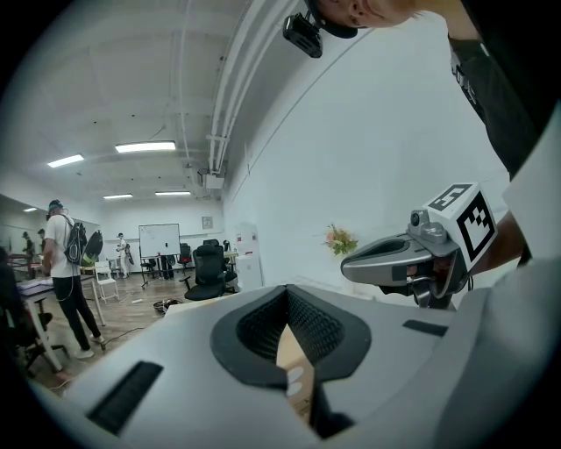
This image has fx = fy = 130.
Q: Could you estimate how far the surface at column 241, row 288 is from the camera? Report lengths in meters. Roughly is fine.
A: 1.7 m
Q: dist the surface at column 275, row 157 to the surface at column 241, row 288? Report lengths in meters. Roughly is fine.
A: 1.7 m
Q: Who is nearer to the camera, the surface at column 162, row 182 or the surface at column 391, row 206?
A: the surface at column 391, row 206
Q: closer one? the surface at column 289, row 199 / the surface at column 330, row 173
A: the surface at column 330, row 173
Q: distance the surface at column 330, row 173 and the surface at column 266, row 283
Report lengths in meters. Roughly is fine.
A: 1.5 m
Q: So how far is the surface at column 289, row 199 from the surface at column 391, row 206? Report lengths in meters. Roughly is fine.
A: 0.8 m
